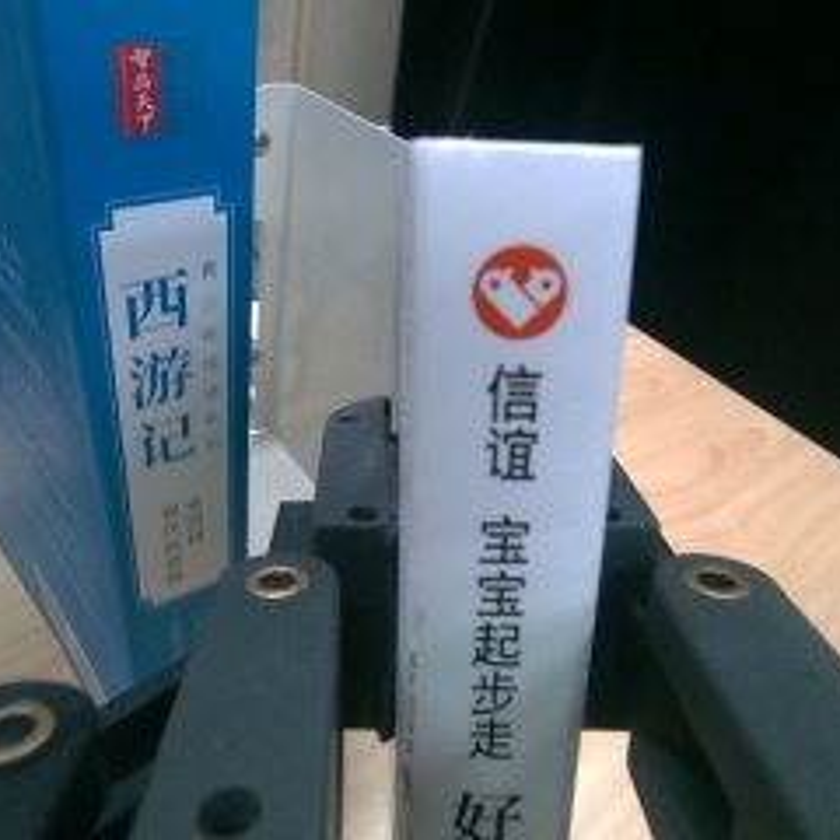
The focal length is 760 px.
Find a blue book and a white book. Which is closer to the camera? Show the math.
Blue book: at (43, 120), depth ≈ 9.2 cm
White book: at (523, 208), depth ≈ 6.2 cm
Comparison: 6.2 < 9.2
Answer: white book
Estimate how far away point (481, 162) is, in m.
0.061
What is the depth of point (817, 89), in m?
0.945
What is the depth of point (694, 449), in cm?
42.6
